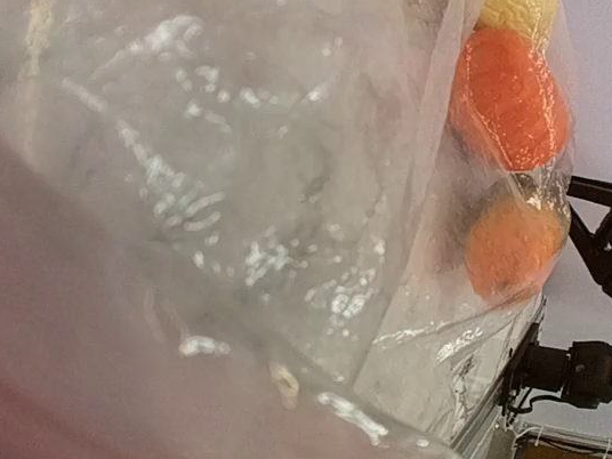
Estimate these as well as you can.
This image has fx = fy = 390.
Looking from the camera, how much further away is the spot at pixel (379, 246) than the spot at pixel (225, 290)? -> about 5.6 centimetres
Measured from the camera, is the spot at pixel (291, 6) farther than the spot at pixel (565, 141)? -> nope
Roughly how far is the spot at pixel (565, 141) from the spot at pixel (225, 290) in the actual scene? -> about 19.3 centimetres
